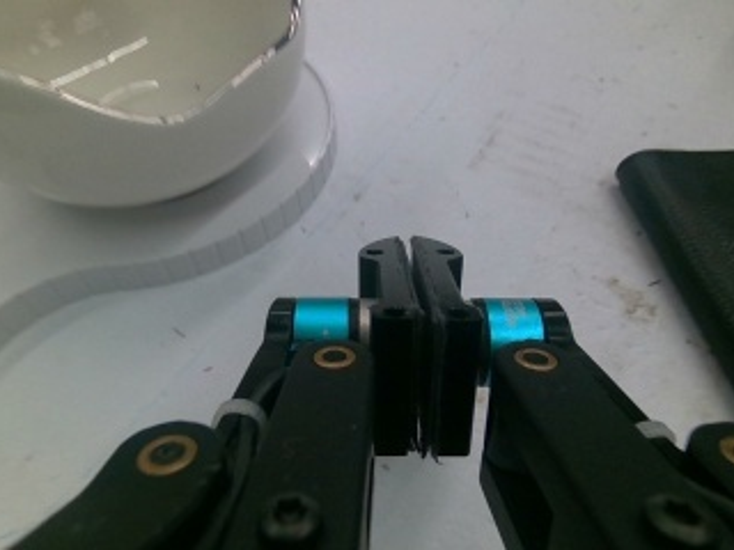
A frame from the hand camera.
Q1. Find the distance between the white bowl near (x=92, y=104) and point (x=533, y=335).
A1. Somewhere around 13.0 cm.

Q2. From where the camera sits, does the white bowl near (x=92, y=104) lie nearer than point (x=588, y=381)?
A2. no

Q3. Distance between the round white coaster near (x=260, y=211) and point (x=352, y=104) please
A3. The distance is about 9.5 cm.

Q4. What distance is there between point (x=517, y=225) and point (x=549, y=248)?
A4. About 1.7 cm.

Q5. Is point (x=549, y=248) in excess of 9 cm from the lens?
A5. yes

Q6. From where this photo was taken, how far away is the round white coaster near (x=260, y=211)?
A6. Maybe 20.2 cm.

Q7. Tell me the distance from the viewpoint to point (x=627, y=232).
A7. About 21.4 cm from the camera.

Q8. Could you figure out which of point (x=352, y=104) and point (x=508, y=280) is farther away?
A8. Point (x=352, y=104), I'd say.

